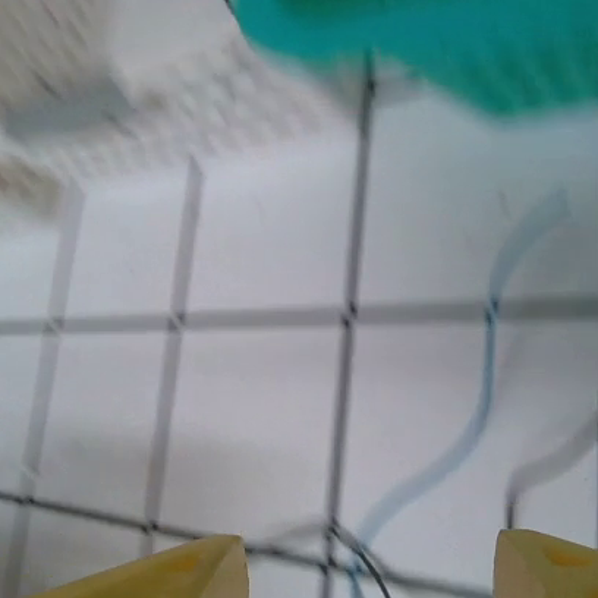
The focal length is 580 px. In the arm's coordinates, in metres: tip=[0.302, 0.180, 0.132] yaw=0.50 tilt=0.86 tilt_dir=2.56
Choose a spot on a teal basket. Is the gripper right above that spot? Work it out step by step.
Teal basket: pixel (427, 31)
Spot straight below the gripper: (537, 532)
Offset right in the image: about 0.011 m (measured in the arm's xy plane; from this camera angle, the point appears left of the landing spot)
Offset up in the image: about 0.107 m
Image right, in the arm's axes = (cos(yaw), sin(yaw)) = (cos(0.50), sin(0.50)) = (0.878, 0.479)
Image up, in the arm's axes = (-sin(yaw), cos(yaw)) = (-0.479, 0.878)
Move = offset right * image right + offset up * image up = 0.011 * (0.878, 0.479) + 0.107 * (-0.479, 0.878) = (-0.042, 0.099) m
Target = tip + move = (0.302, 0.180) + (-0.042, 0.099) = (0.260, 0.279) m
Distance to move = sqrt((-0.042)^2 + 0.099^2) = 0.108 m
Lined up (within 0.02 m)? 0.108 >= 0.02, so no
